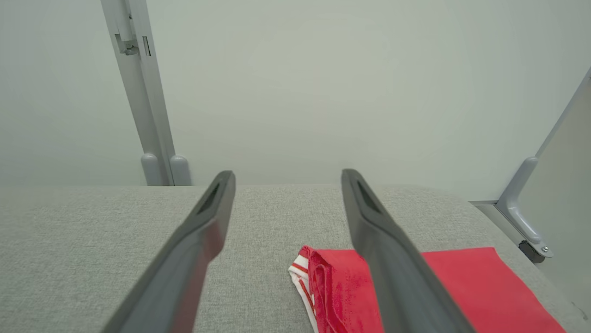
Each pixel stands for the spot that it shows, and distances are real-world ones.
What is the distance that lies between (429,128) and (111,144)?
752 millimetres

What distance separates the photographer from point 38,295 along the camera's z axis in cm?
20.7

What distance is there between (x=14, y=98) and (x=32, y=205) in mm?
395

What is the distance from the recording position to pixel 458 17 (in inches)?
20.44

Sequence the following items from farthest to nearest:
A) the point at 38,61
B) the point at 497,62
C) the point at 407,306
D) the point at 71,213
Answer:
the point at 497,62, the point at 38,61, the point at 71,213, the point at 407,306

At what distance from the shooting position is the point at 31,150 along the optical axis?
0.573 metres

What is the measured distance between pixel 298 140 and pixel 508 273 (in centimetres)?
44.8

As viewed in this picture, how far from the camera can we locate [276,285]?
24.4 cm

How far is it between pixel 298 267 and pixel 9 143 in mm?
745

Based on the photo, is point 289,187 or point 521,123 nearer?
point 289,187

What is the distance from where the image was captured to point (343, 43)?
0.521 metres

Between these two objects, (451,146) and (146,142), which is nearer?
(146,142)

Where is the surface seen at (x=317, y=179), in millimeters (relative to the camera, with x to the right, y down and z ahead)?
(56, 34, 710)

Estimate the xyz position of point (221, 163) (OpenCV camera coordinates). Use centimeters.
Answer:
(-17.9, -0.8, 64.7)

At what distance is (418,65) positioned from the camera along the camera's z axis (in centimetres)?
56.7

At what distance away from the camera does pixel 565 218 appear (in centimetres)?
88.3

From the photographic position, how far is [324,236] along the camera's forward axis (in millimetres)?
301
